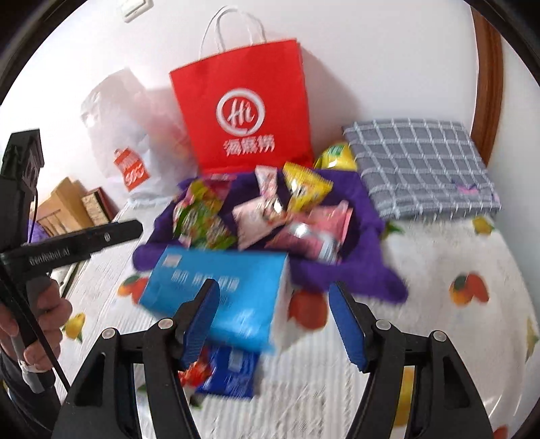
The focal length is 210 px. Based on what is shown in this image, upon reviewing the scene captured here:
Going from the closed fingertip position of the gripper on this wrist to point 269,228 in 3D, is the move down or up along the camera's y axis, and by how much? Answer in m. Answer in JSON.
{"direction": "up", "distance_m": 0.039}

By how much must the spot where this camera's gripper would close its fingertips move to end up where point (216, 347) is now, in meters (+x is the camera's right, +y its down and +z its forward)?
(-0.059, 0.080, 0.047)

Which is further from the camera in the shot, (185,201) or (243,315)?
(185,201)

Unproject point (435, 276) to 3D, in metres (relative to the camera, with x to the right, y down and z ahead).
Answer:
(0.213, 0.061, 0.209)

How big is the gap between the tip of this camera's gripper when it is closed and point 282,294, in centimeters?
7.1

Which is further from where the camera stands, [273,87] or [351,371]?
[273,87]

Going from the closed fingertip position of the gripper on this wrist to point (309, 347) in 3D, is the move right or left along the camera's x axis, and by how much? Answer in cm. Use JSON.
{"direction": "right", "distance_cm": 3.5}

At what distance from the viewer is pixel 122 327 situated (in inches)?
8.70

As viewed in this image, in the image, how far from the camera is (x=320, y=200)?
27.7cm

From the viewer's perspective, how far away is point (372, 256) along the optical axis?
0.211 meters

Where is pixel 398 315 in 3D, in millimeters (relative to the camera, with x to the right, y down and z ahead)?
(139, 96, 189)

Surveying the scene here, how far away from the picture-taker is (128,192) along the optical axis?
1.326 ft

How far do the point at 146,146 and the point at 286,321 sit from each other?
1.285ft

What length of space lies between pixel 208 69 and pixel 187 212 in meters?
0.241

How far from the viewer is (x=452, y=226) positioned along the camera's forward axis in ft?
0.844

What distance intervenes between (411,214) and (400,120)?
235 mm

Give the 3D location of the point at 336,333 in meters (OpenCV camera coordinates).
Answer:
(0.066, 0.109, 0.194)

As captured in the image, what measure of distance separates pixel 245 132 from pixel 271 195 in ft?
0.413

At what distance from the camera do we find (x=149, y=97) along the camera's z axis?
0.313 meters

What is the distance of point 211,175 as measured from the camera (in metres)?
0.411

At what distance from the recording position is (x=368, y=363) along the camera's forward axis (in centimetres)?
5.7

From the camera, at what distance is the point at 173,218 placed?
320mm

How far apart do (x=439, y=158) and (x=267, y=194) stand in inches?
14.38

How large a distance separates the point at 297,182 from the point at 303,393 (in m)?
0.252

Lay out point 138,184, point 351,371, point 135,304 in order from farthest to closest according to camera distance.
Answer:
point 138,184 → point 135,304 → point 351,371

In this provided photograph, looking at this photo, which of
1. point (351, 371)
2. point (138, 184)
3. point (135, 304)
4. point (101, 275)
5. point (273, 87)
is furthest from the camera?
point (138, 184)
